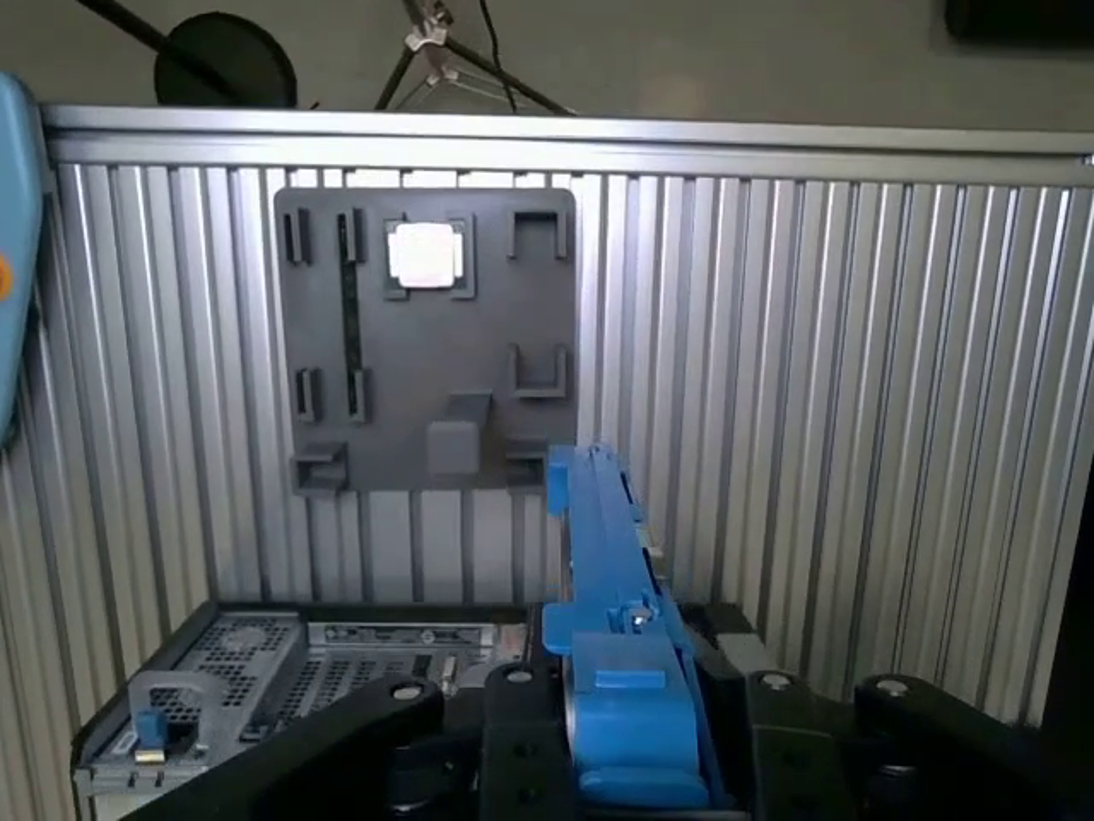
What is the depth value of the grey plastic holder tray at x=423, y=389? 49.0cm.
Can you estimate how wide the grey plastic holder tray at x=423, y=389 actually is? Best guess: 20.6cm.
